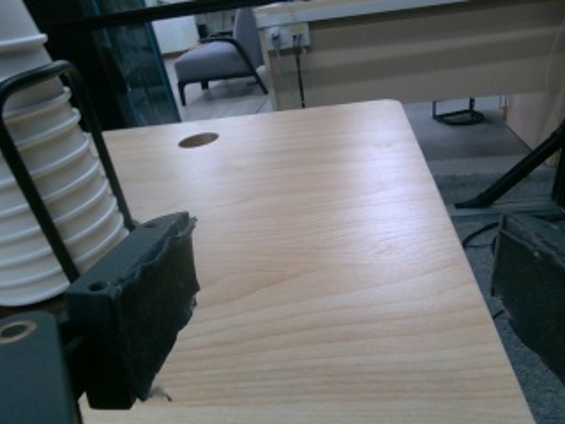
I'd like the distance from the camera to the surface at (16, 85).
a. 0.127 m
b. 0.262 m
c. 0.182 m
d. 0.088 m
c
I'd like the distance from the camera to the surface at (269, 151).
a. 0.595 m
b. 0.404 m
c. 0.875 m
b
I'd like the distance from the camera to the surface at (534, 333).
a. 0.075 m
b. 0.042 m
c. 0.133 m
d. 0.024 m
a
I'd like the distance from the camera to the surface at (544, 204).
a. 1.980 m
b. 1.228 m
b
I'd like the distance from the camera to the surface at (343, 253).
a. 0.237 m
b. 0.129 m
a
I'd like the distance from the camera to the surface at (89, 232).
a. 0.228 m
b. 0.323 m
a
